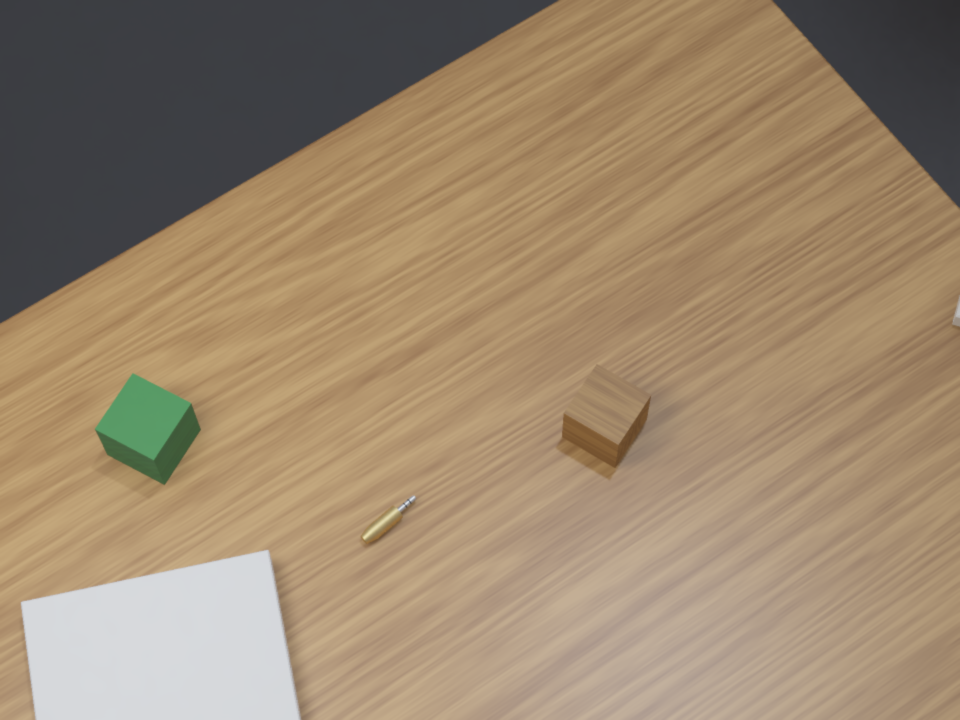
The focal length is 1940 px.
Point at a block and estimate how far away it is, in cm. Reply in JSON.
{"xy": [605, 415], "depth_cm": 116.5}
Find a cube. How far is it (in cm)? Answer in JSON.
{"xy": [148, 428], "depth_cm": 116.0}
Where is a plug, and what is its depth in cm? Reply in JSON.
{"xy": [385, 521], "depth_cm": 116.9}
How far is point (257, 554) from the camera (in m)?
1.149
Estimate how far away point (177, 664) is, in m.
1.122
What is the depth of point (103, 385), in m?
1.218
